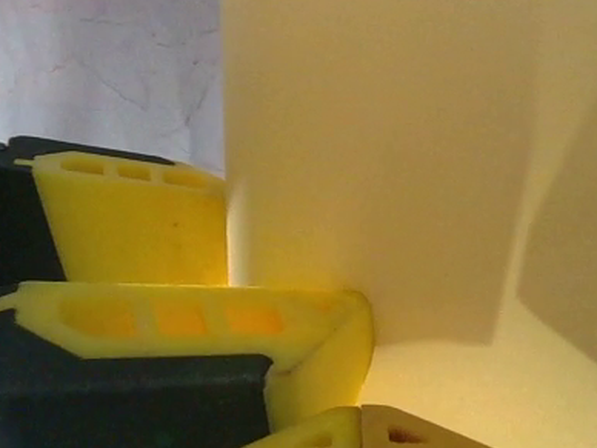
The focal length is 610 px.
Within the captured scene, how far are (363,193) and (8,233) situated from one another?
0.256 feet

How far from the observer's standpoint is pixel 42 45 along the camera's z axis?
0.268 metres

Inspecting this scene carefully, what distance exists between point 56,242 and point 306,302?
0.066 m

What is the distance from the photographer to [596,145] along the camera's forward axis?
0.289 feet

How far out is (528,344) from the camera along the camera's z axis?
0.344ft

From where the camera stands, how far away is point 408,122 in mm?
113

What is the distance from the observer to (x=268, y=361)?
0.283ft

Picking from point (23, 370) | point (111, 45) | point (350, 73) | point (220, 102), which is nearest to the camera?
point (23, 370)

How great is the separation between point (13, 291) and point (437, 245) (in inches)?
2.84

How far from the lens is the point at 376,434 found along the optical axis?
0.261 feet

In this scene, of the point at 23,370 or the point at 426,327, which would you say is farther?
the point at 426,327

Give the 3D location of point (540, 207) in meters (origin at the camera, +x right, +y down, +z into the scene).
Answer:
(0.040, -0.003, 0.098)

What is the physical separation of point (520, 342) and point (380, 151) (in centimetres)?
4.4

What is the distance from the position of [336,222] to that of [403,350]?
30 millimetres

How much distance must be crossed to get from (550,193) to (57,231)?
10.5 centimetres

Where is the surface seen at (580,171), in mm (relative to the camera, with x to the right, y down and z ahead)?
(44, -8, 91)

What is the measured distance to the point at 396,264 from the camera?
12.1 centimetres

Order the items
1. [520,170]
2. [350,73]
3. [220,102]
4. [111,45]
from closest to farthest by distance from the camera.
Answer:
[520,170]
[350,73]
[220,102]
[111,45]

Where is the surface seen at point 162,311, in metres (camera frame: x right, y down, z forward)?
(-0.020, 0.013, 0.094)

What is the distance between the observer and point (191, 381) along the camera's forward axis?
7.9cm

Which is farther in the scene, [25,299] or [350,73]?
[350,73]

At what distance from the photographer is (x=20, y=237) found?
0.138 metres

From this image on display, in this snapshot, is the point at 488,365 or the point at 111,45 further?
the point at 111,45
